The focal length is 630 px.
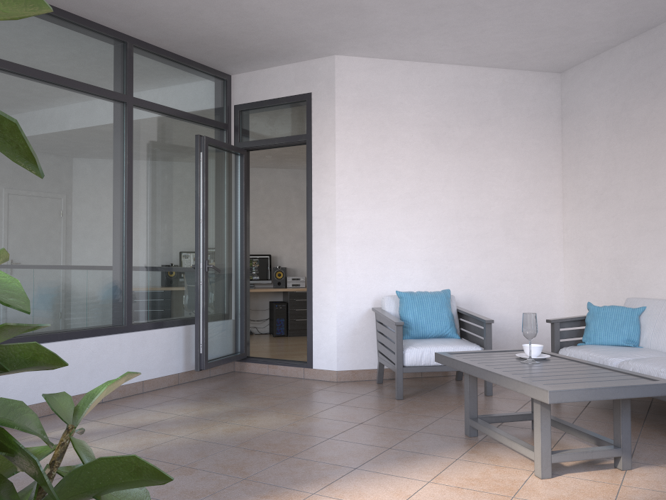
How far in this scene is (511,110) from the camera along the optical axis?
6.01 m

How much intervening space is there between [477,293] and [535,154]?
1.48 metres

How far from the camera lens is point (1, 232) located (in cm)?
419

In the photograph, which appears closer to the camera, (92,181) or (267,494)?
(267,494)

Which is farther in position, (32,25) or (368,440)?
(32,25)

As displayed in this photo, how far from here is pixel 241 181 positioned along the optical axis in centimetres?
604

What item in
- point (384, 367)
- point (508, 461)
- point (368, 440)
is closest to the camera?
point (508, 461)

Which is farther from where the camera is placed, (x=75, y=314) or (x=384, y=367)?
(x=384, y=367)

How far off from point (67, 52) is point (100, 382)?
247 cm

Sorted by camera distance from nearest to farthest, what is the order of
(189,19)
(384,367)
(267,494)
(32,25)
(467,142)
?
(267,494) → (32,25) → (189,19) → (384,367) → (467,142)

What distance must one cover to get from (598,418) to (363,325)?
210cm

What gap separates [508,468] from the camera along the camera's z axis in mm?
3202

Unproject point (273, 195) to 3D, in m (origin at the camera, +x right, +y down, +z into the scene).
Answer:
(-0.98, -0.90, 10.31)

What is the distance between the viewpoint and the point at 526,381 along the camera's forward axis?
3.02 meters

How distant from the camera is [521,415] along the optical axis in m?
3.86

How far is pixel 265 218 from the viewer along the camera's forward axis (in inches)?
405

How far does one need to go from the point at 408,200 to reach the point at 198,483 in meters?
3.40

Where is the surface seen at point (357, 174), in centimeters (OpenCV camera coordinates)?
(22, -68, 562)

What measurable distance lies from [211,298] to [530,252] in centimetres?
304

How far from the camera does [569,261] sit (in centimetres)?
603

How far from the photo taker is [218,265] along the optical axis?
566cm

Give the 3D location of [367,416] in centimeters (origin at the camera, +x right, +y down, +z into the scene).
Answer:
(23, 114, 430)

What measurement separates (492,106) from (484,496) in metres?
4.08
